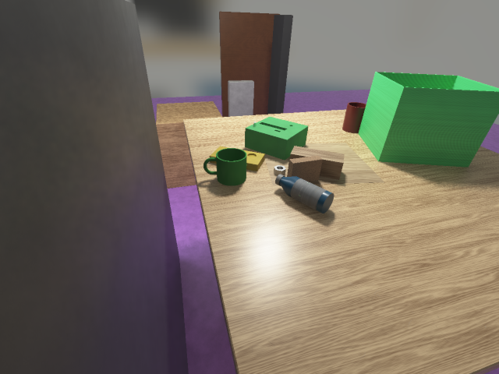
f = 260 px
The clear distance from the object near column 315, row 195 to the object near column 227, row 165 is 9 cm.
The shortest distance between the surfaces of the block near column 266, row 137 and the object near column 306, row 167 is 12 cm.
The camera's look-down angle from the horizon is 33°.
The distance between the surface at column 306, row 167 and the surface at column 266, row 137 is 21 cm.
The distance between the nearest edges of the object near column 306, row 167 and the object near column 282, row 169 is 3 cm.
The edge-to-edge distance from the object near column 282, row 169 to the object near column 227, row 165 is 9 cm.
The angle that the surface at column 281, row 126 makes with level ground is 1°.
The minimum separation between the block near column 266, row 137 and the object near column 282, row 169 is 7 cm.
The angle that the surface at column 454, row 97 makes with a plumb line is 0°.
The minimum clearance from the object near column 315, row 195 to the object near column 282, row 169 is 5 cm.
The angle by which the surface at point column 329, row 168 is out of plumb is 0°.
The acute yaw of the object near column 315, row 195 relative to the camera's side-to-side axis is 44°.
